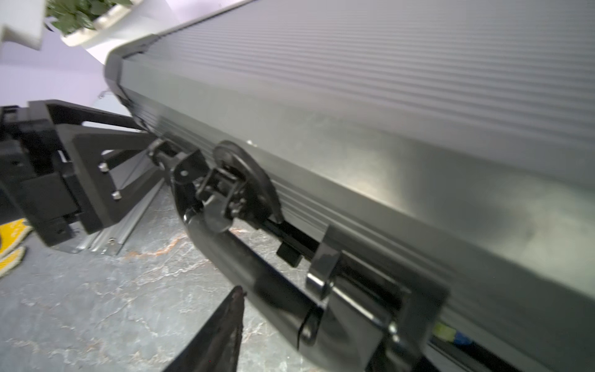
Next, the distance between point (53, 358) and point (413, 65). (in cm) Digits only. 40.2
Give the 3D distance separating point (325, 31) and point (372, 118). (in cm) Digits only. 6.6
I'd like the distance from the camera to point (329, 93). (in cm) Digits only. 7.4
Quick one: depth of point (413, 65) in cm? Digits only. 7.2
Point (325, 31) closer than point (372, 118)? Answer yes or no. No.
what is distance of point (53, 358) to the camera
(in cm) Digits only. 22.5
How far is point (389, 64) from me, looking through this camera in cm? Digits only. 7.5
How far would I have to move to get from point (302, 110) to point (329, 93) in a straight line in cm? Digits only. 1.3
